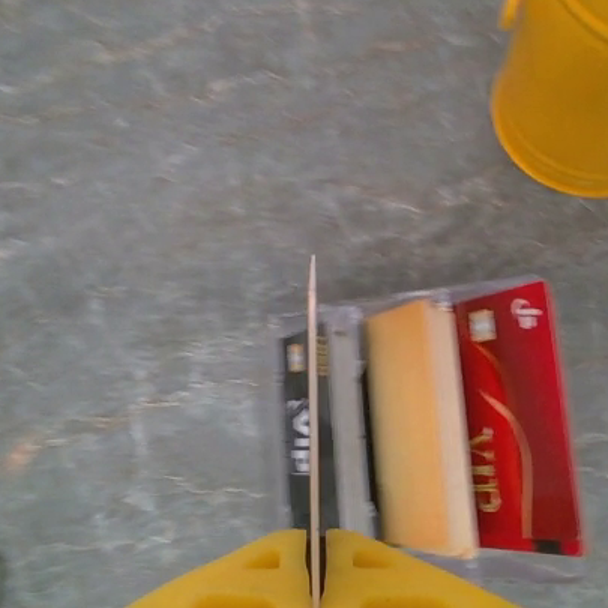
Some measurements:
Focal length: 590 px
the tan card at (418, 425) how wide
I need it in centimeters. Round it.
Around 4 centimeters, I'd say.
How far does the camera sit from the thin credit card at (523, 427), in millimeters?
199 millimeters from the camera.
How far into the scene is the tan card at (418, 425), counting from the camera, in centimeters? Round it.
Around 21 centimeters.
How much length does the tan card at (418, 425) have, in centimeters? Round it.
It measures roughly 9 centimeters.
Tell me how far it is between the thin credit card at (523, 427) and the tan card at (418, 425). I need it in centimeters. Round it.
Looks like 4 centimeters.
